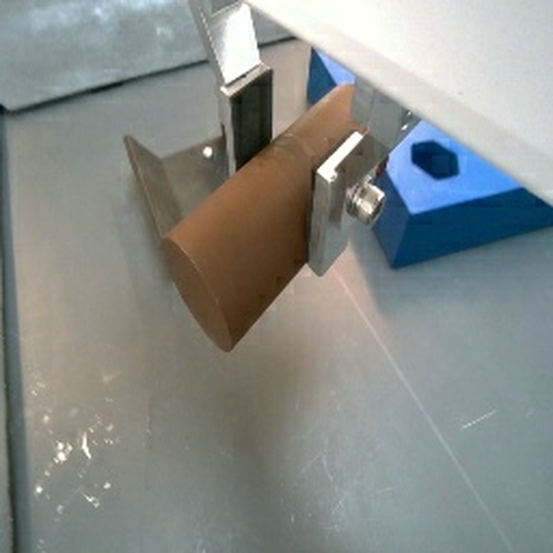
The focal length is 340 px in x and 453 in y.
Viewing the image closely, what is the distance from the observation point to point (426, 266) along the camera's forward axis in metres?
0.295

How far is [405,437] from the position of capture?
8.75 inches

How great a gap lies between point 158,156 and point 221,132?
0.241ft

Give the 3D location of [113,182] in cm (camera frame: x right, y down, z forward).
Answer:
(-15.9, -7.1, 33.9)

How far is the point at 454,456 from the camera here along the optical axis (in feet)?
0.711

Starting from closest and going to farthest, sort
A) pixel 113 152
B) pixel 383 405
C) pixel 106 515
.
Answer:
pixel 106 515 < pixel 383 405 < pixel 113 152

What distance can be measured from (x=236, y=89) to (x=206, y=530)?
17.8cm

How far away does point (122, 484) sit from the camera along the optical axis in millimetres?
205

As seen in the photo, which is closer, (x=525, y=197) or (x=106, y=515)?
(x=106, y=515)

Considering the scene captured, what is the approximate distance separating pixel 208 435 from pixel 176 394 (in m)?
0.033

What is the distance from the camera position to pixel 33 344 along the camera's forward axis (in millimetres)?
250

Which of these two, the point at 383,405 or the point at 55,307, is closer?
the point at 383,405

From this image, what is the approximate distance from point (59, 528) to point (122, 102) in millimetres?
352

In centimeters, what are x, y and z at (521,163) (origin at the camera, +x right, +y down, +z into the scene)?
(4.1, -1.4, 5.4)

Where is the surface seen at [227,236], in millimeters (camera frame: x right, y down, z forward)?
(-14, -10, 115)

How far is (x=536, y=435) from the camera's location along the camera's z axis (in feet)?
0.737

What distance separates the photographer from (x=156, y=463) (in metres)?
0.211

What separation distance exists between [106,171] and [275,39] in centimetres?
29.4

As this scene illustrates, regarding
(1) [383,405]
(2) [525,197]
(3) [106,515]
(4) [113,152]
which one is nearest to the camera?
(3) [106,515]

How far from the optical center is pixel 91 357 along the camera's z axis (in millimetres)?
246

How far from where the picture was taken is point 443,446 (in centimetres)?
22.0

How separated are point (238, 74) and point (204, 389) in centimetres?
16.3

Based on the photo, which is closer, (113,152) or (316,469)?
(316,469)
